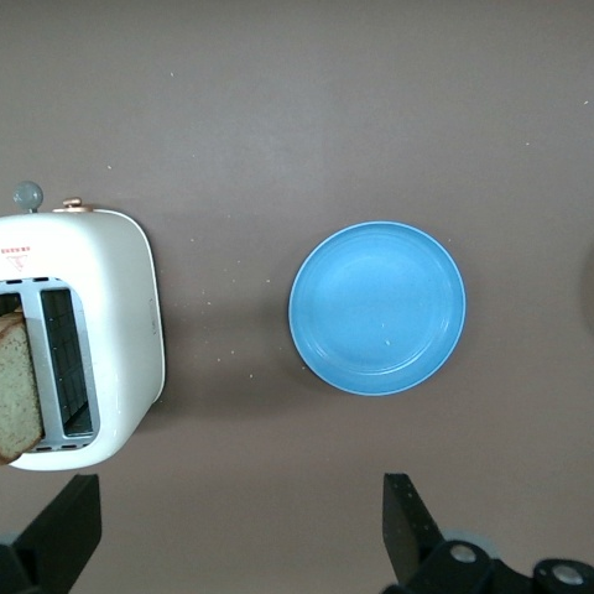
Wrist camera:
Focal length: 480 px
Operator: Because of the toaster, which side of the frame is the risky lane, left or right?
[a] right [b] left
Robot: [b]
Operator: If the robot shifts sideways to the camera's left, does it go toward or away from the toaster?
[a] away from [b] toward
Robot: [b]
